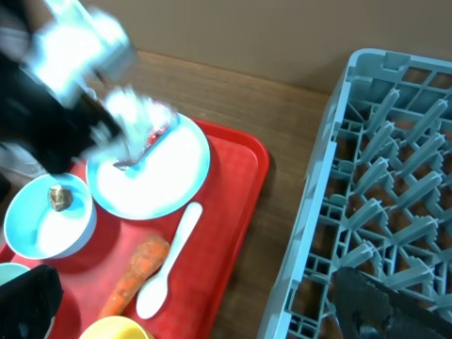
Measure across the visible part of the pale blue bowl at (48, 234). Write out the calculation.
Real size ≈ 12.1 cm
Edges: (5, 217), (96, 217)
Size in pixels = 96 − 5 = 91 px
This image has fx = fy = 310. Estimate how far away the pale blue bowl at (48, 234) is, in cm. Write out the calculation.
Distance = focal length × real size ÷ size in pixels = 310 × 12.1 ÷ 91 = 41.2 cm
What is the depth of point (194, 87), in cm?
53.6
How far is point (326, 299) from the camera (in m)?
0.339
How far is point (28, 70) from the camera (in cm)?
20.7
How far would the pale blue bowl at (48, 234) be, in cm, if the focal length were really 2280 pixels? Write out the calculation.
Distance = focal length × real size ÷ size in pixels = 2280 × 12.1 ÷ 91 = 303.2 cm
